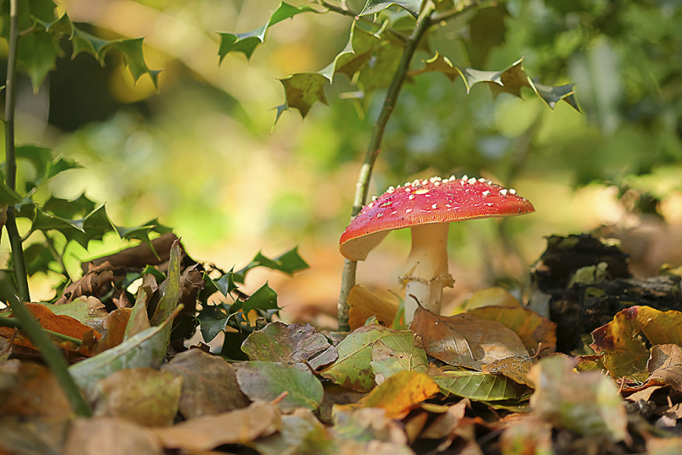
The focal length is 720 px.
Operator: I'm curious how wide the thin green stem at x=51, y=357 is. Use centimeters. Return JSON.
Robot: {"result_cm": 0.7}
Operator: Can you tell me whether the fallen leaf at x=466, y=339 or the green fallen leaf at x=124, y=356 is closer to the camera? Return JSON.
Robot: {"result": "green fallen leaf"}
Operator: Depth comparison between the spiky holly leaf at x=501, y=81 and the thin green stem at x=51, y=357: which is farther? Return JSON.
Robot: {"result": "spiky holly leaf"}
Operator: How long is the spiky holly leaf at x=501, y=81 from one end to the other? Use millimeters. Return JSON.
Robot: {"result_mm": 99}
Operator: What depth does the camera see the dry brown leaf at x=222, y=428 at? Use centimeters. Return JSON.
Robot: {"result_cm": 29.8}
